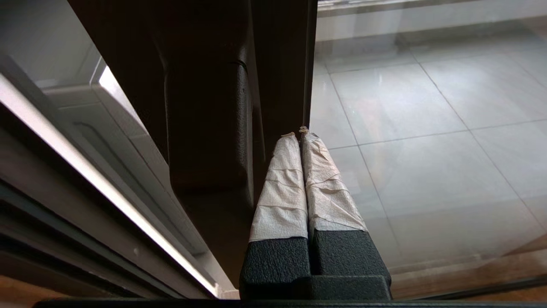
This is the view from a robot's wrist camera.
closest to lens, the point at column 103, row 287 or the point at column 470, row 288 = the point at column 103, row 287
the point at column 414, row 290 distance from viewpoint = 1019 millimetres
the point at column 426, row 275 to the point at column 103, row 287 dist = 1106 millimetres
